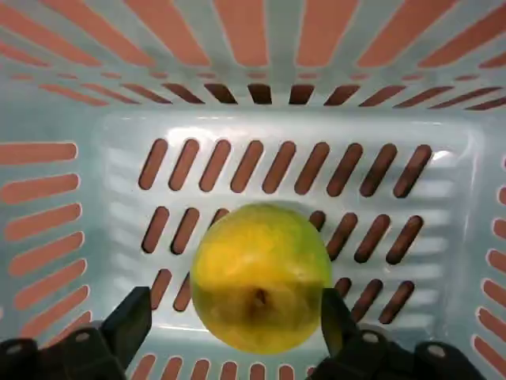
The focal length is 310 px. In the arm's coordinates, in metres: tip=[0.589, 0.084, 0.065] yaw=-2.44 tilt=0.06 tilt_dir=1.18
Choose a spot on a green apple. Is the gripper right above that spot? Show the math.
Green apple: pixel (261, 278)
Where the gripper would land: (238, 293)
Offset right in the picture ~ 0.012 m
Offset up in the picture ~ 0.011 m
Picture right, in the arm's axes = (cos(yaw), sin(yaw)) = (cos(-2.44), sin(-2.44)) = (-0.764, -0.645)
Picture up, in the arm's axes = (-sin(yaw), cos(yaw)) = (0.645, -0.764)
Move = offset right * picture right + offset up * picture up = 0.012 * (-0.764, -0.645) + 0.011 * (0.645, -0.764) = (-0.002, -0.016) m
New position = tip + move = (0.589, 0.084) + (-0.002, -0.016) = (0.587, 0.068) m
Distance to move = sqrt((-0.002)**2 + (-0.016)**2) = 0.016 m
Lined up (within 0.02 m)? 0.016 < 0.02, so yes
